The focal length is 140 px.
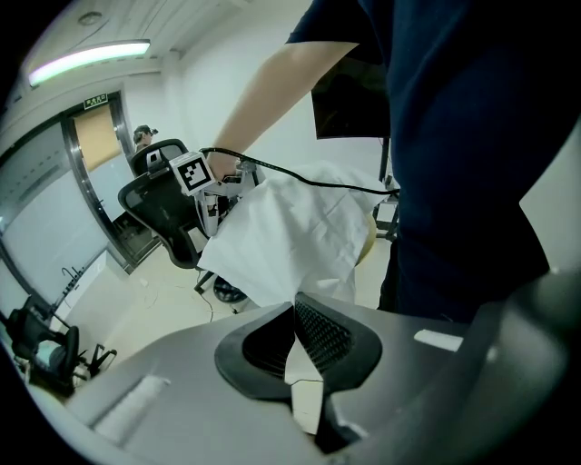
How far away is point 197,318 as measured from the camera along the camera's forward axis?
895 mm

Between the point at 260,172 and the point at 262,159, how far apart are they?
6.96 inches

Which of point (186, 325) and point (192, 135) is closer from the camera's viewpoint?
point (186, 325)

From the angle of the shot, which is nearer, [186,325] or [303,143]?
[186,325]

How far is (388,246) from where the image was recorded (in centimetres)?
120.7

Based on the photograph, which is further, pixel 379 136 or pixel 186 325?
pixel 186 325

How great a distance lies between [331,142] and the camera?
1134 millimetres

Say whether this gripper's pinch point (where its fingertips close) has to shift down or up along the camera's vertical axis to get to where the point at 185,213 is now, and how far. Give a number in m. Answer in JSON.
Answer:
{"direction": "up", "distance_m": 0.134}

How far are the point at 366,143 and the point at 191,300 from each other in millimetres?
2168

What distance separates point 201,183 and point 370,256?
1342 mm

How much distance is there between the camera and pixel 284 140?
1.276m

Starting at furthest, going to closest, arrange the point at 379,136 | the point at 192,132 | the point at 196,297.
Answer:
the point at 192,132
the point at 196,297
the point at 379,136

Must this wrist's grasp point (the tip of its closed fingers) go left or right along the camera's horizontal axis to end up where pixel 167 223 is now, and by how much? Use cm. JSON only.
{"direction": "left", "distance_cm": 71.8}

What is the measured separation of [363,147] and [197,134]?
7.211 ft

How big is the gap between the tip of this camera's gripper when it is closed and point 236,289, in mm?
939

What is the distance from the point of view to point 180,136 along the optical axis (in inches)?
56.74

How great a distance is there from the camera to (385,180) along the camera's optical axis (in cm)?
84.3

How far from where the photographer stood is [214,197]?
28.1 cm

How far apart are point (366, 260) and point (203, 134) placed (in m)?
2.539

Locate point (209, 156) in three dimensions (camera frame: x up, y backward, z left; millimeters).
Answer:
(154, -250, 181)

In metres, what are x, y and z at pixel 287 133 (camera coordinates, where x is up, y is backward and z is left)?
(0.949, -1.226, 0.058)

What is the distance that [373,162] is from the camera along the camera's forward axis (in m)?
1.094

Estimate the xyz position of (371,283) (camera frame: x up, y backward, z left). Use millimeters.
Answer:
(-448, -966, -629)

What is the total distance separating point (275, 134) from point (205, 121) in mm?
1102

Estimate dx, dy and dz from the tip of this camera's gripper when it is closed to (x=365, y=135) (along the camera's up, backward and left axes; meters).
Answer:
(0.614, -0.574, -0.431)

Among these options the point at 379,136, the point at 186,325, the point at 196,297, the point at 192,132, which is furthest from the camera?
the point at 192,132

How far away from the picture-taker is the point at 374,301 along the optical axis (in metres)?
0.851
